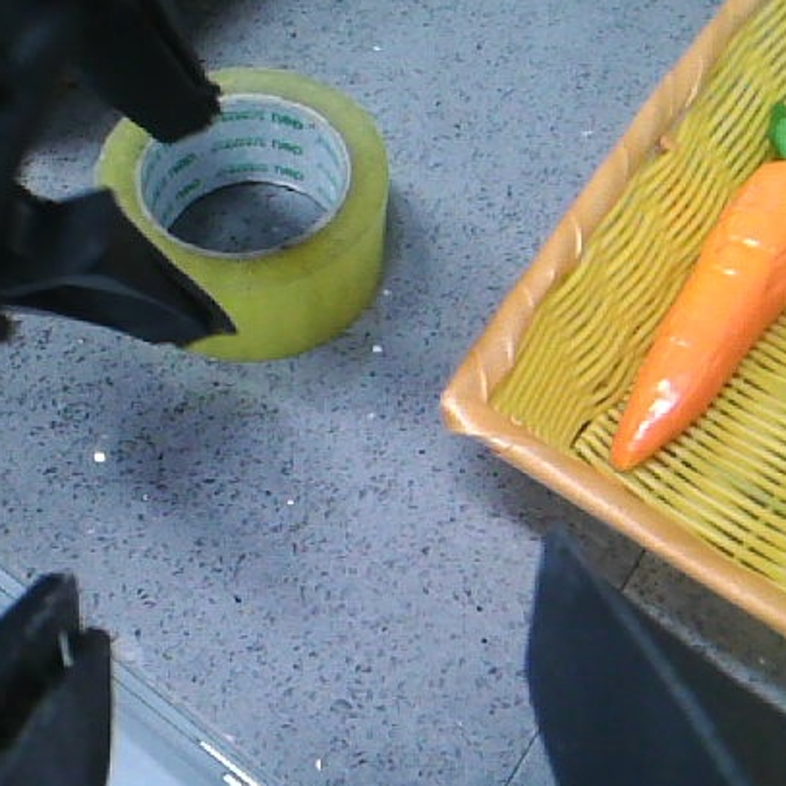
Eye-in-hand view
Prompt: If the picture stays fixed, which way must the frame move to put the toy carrot in the centre, right or left?
Response: Right

Prompt: Would the centre of the photo get closer to the toy carrot if the toy carrot were nudged slightly rightward?
Response: No

Prompt: If you faced the camera, which of your ears, left or right, would be farther from the yellow basket located at <783, 503>?
Response: Right

